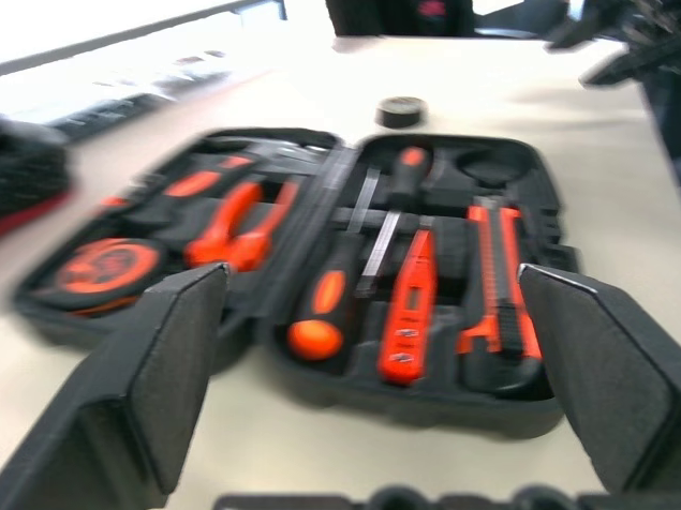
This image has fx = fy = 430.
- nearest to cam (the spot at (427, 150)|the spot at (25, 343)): The spot at (25, 343).
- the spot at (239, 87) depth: 23.2 in.
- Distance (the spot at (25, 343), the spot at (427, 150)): 11.8 in.
